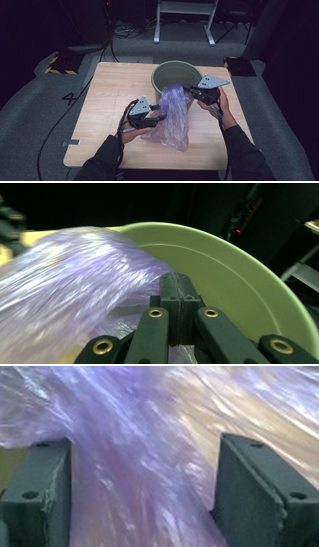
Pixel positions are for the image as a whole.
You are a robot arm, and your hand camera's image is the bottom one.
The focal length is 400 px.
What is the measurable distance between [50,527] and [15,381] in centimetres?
4.3

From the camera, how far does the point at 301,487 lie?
0.083 metres

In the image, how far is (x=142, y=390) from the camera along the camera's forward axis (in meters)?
0.119

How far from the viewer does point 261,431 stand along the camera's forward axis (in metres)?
0.132

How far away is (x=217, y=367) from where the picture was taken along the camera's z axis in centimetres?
13.4

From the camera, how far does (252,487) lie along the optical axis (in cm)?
8.9

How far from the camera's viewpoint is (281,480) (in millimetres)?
85

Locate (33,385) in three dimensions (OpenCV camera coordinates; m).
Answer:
(-0.032, -0.018, 0.100)

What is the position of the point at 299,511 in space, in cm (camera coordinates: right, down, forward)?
(2.6, 1.0, 7.8)

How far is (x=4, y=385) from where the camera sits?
0.321 ft

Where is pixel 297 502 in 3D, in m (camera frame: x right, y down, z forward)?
(0.025, 0.009, 0.077)

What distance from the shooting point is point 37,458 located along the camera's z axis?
9.1 cm

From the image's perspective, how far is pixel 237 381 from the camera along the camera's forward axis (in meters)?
0.134
